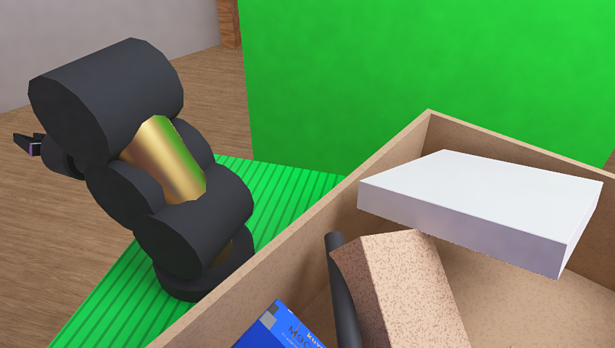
[INFO] range to the box at <487, 206> (centimeters): 36.1
[INFO] camera range to point <172, 215> (centimeters): 44.5
[INFO] depth to point <152, 304> (centimeters): 51.8
[INFO] camera depth of point <138, 238> (centimeters): 49.1
[INFO] nearer the camera, point <558, 330> or point <447, 315>: point <447, 315>
[INFO] point <389, 186>–the box at <487, 206> distance (centimeters): 9.6
